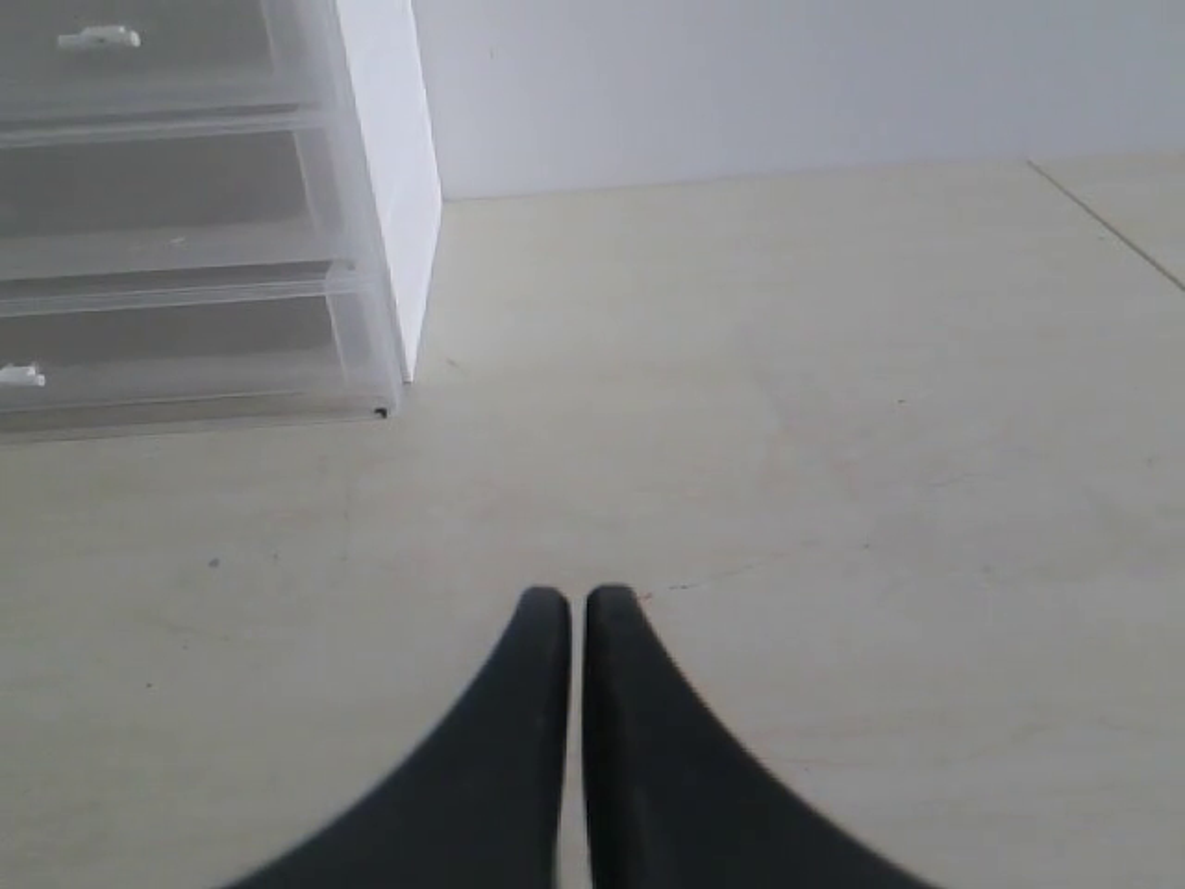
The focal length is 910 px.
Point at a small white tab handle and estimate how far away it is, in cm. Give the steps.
Location: (97, 37)
Edge pixels: (57, 41), (139, 35)
Size in pixels = sqrt((139 - 57)**2 + (41 - 35)**2) = 82 px
Real size ~ 3.2 cm
Depth = focal length * real size / size in pixels = 910 * 3.2 / 82 = 35.5 cm
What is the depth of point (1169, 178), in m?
0.618
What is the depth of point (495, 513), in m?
0.386
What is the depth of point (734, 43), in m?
0.599
